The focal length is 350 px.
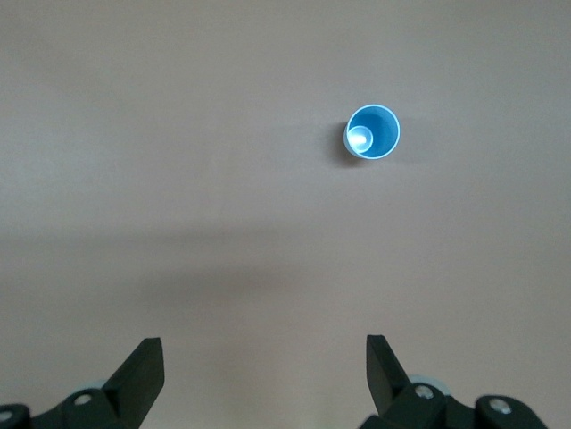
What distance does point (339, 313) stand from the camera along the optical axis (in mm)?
649

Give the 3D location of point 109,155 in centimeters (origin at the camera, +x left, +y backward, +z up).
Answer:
(32.5, -62.4, 11.0)

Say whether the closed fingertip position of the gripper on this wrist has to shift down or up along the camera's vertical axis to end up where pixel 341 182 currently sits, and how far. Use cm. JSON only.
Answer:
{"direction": "up", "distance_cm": 11.9}

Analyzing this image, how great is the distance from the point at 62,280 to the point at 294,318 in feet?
1.477

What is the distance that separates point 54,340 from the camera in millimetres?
667

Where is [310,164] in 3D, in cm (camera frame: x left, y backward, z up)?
(-4.0, -61.7, 9.2)

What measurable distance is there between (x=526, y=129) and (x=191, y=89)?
1.946 feet

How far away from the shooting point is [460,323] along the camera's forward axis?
64.5cm

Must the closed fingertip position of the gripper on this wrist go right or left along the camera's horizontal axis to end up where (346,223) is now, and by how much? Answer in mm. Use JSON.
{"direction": "right", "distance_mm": 118}

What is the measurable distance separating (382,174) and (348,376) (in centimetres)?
39.0

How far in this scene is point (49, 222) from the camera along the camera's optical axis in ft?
2.103

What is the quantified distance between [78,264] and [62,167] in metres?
0.182

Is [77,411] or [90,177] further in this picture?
[90,177]

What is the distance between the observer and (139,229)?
0.639 m

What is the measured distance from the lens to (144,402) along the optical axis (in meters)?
0.131

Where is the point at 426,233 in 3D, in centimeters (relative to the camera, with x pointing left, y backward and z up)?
(-25.1, -62.6, -3.2)

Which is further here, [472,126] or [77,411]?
[472,126]

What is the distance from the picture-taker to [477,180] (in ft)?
2.014

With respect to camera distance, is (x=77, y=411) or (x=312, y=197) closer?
(x=77, y=411)

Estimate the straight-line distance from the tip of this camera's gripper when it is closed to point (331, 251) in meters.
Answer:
0.480

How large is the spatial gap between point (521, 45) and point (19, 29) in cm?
87.0

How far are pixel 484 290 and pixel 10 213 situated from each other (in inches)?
35.27

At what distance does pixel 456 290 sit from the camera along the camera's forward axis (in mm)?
637

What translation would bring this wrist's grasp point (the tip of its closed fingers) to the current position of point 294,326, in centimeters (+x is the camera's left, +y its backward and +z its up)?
(-2.4, -49.1, -15.0)

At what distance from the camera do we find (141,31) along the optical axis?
596mm
